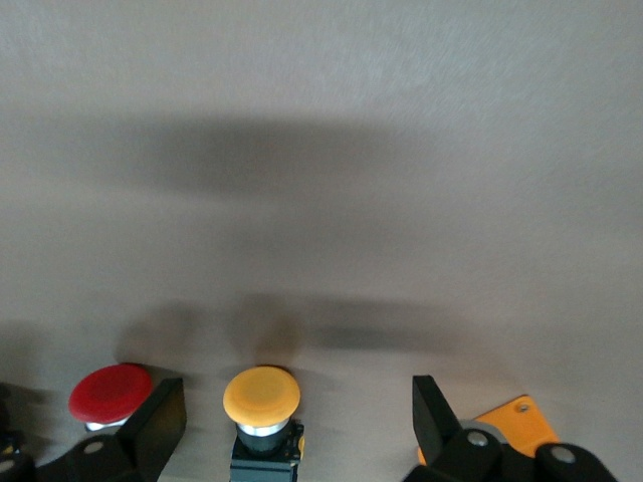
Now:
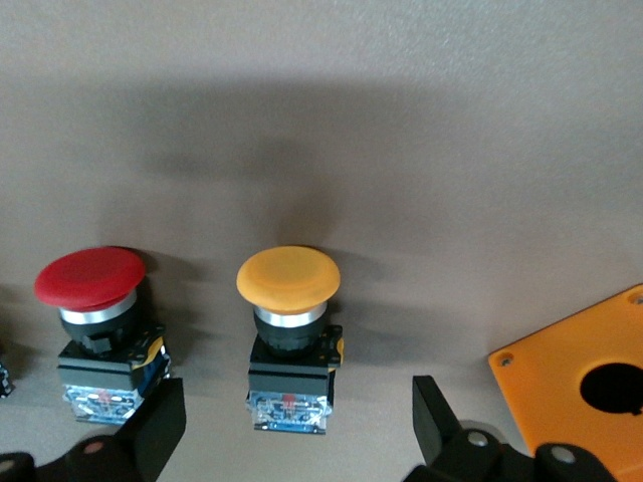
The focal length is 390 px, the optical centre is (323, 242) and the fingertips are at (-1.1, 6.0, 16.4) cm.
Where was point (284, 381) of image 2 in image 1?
[257, 473]
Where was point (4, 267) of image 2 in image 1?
[37, 376]
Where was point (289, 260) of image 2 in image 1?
[263, 382]
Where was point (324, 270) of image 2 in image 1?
[287, 392]
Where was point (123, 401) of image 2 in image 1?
out of view
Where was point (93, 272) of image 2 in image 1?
[113, 391]
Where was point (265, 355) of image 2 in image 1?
[243, 453]
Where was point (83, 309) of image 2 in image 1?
[105, 422]
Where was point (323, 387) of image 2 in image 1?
[287, 478]
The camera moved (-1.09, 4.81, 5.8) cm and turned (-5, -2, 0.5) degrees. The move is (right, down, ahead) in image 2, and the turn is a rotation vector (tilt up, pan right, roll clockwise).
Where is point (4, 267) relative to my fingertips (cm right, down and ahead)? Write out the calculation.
Same point in image 1: (37, 376)
Lens distortion: small
Without the rotation = (37, 376) rotated by (5, 2, -0.5) degrees = (65, 339)
Shift in y = 339 − 267 = 72 px
Pixels from centre = 339 − 242 = 97 px
Depth = (focal length × move down − pixels from centre × move ahead) ÷ shift = (390 × 4.81 − 97 × 5.8) ÷ 72 = (1875.9 − 562.6) ÷ 72 = 1313.3 ÷ 72 = 18.2 cm
Right of the camera ≈ -15.1 cm
Down from the camera ≈ 1.2 cm
From the fingertips = (right, down, depth) − fingertips = (-15.1, 1.2, 18.2) − (-1.1, 6.0, 16.4) = (-14.0, -4.8, 1.8) cm
Between the fingers? no
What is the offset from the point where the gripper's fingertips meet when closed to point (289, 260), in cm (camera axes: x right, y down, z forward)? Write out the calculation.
Same point in image 1: (263, 382)
Lens distortion: small
Without the rotation = (263, 382) rotated by (5, 2, -0.5) degrees = (279, 345)
Shift in y = 345 − 260 = 85 px
Pixels from centre = 345 − 242 = 103 px
Depth = (focal length × move down − pixels from centre × move ahead) ÷ shift = (390 × 4.81 − 103 × 5.8) ÷ 85 = (1875.9 − 597.4) ÷ 85 = 1278.5 ÷ 85 = 15.0 cm
Right of the camera = (x − centre x) × depth ÷ focal length = (289 − 323) × 15.0 ÷ 390 = -1.3 cm
Down from the camera = (y − centre y) × depth ÷ focal length = (260 − 242) × 15.0 ÷ 390 = 0.7 cm
From the fingertips = (right, down, depth) − fingertips = (-1.3, 0.7, 15.0) − (-1.1, 6.0, 16.4) = (-0.2, -5.3, -1.4) cm
Between the fingers? no
